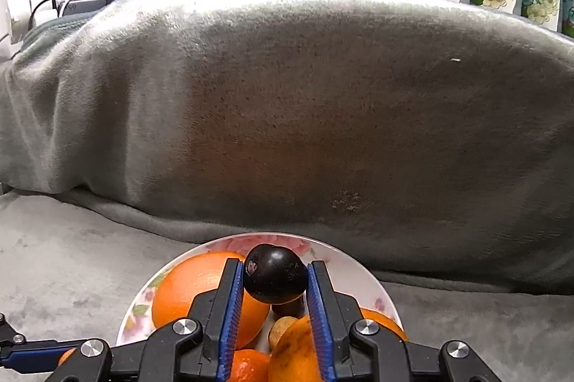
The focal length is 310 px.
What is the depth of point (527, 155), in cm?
12.9
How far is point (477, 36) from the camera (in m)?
0.109
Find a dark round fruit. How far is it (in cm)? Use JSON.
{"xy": [275, 275], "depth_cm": 10.8}
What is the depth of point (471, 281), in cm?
20.2
